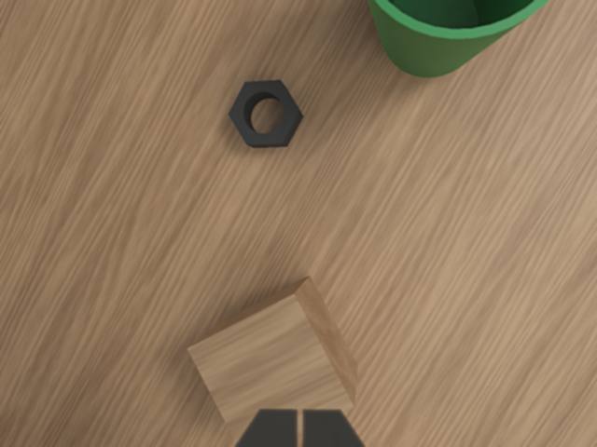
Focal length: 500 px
[request] Determine whether the cube near (277, 358) is located at a distance greater than 510 millimeters from the camera.
[reply] nope
[request] So how far is the cube near (277, 358) from the nut near (249, 102)? Tell me briefly.
[reply] approx 130 millimeters
[request] I'd like to know the distance between the point at (367, 389) and the point at (402, 33). Answer in a sentence.
[reply] I get 182 millimeters.
